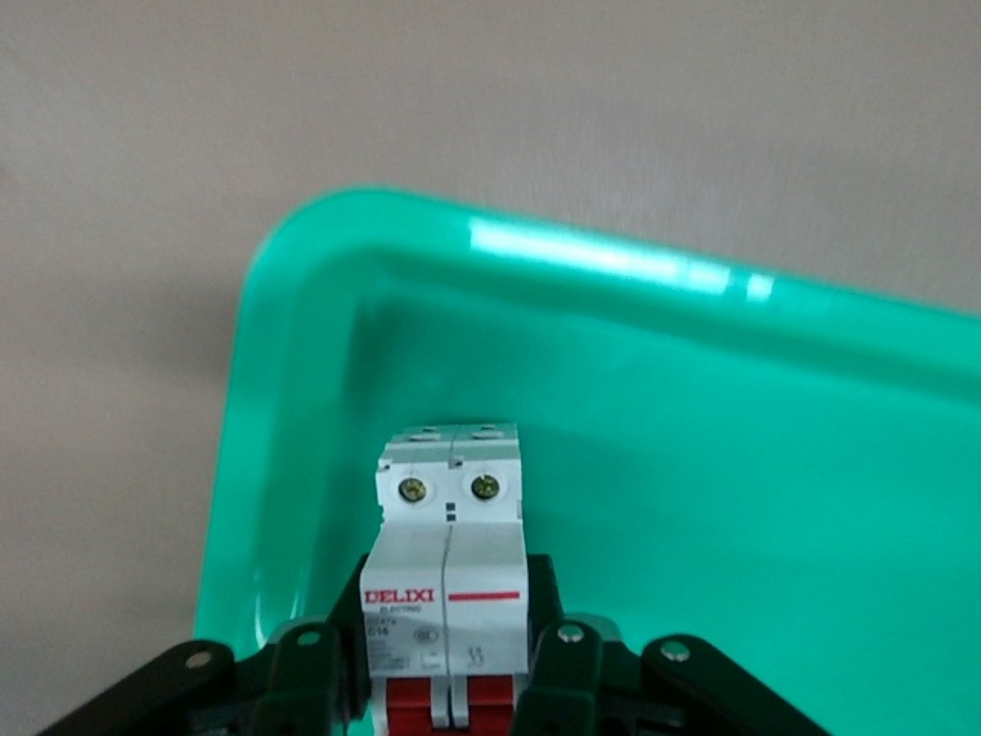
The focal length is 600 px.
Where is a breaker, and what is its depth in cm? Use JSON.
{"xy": [445, 575], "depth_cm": 12.7}
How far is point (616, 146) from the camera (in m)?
0.177
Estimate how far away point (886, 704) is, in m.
0.203
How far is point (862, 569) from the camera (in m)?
0.195
